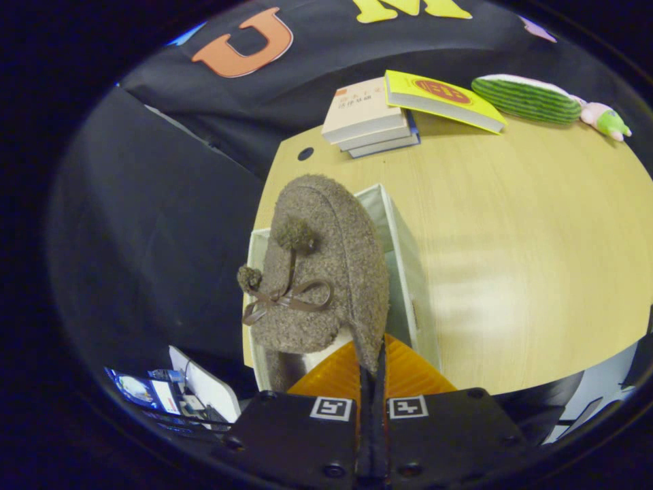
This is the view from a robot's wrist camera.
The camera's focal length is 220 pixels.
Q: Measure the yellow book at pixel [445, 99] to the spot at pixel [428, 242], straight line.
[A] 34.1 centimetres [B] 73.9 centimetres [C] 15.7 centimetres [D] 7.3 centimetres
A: [A] 34.1 centimetres
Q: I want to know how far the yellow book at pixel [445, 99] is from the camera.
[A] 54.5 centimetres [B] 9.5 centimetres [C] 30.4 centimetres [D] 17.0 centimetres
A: [C] 30.4 centimetres
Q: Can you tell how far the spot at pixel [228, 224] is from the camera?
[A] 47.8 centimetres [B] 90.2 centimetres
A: [B] 90.2 centimetres
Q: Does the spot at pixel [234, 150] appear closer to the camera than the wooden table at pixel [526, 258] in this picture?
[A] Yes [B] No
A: [B] No
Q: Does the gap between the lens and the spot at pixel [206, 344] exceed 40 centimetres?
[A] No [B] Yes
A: [B] Yes
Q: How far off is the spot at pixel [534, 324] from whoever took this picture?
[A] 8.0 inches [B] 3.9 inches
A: [A] 8.0 inches
